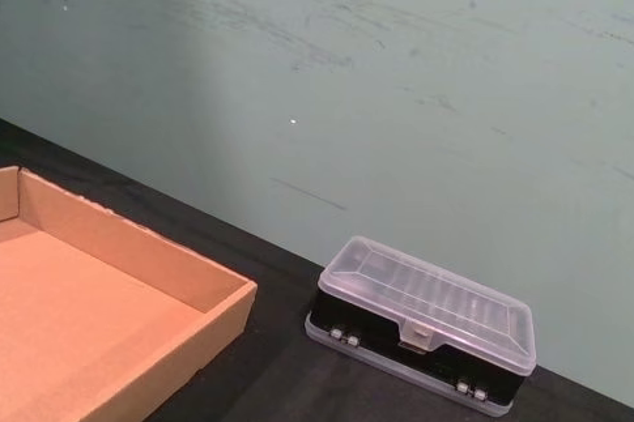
depth to the small plastic case = 0.346 meters.
the small plastic case maximum length = 0.153 meters.
